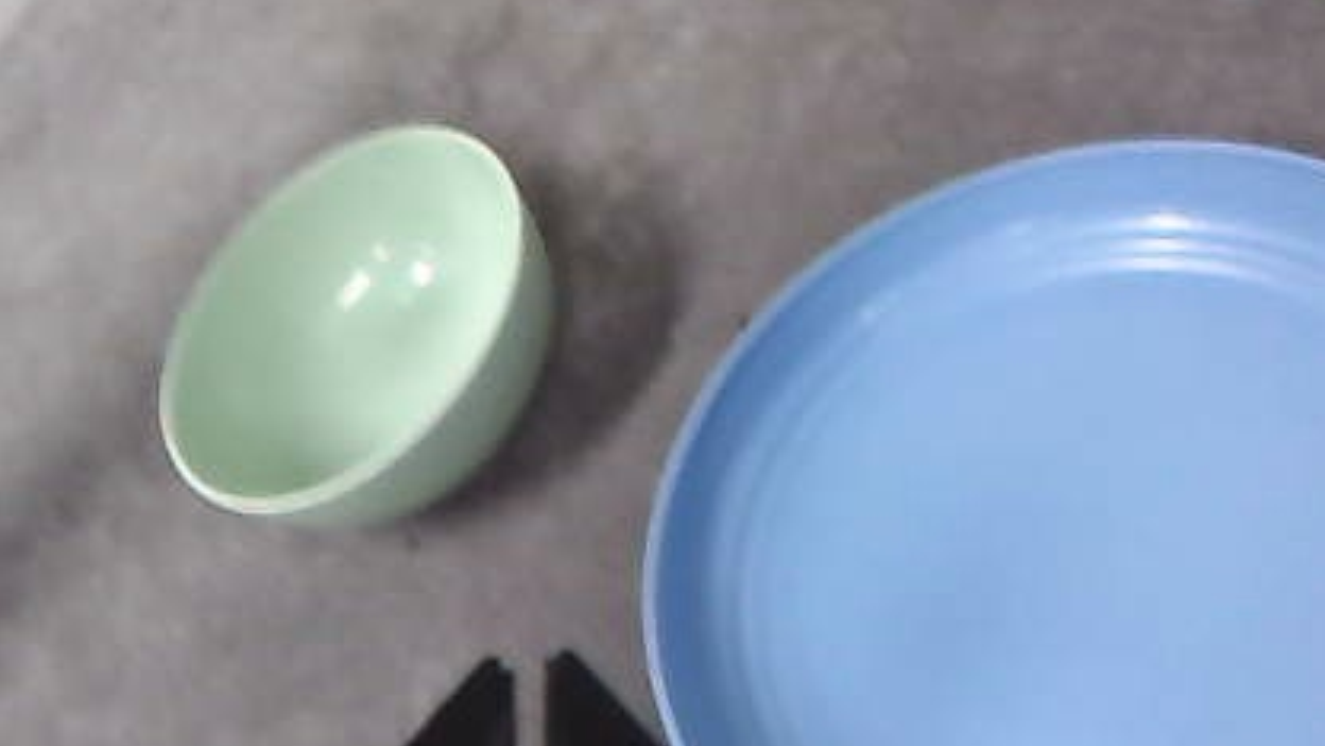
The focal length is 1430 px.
1. Is the green bowl small enough across to fit a 6.1 centimeters opening? Format: JSON
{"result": false}
2. Tell which is farther away: the blue plate or the green bowl. Format: JSON
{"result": "green bowl"}
3. For the log: distance between the blue plate at (1081, 556) and the green bowl at (358, 339), in centimetres? No need to be exact. Format: JSON
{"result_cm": 26}
